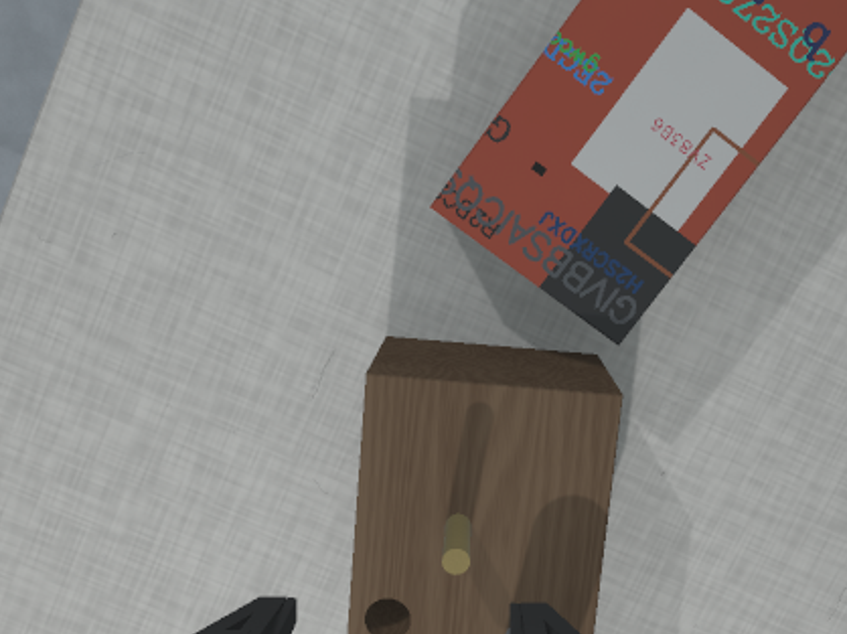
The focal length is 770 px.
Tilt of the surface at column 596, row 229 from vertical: 90°
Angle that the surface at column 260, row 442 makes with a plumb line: 90°
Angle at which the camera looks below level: 78°
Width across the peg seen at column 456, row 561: 0.8 cm
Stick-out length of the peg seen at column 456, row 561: 2.3 cm
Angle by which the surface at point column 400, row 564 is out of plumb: 90°
